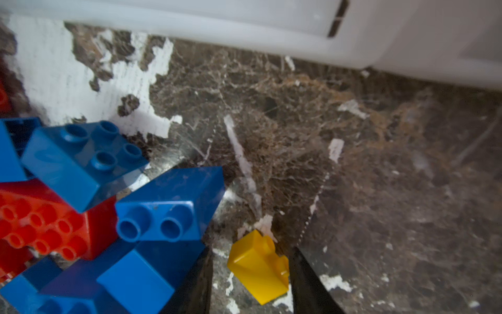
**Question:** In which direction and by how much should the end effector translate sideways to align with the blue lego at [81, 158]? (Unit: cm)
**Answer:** left by 7.1 centimeters

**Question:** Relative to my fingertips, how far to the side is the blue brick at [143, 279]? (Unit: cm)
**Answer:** left by 5.0 centimeters

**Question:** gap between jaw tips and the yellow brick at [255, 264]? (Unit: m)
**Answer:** 0.004 meters

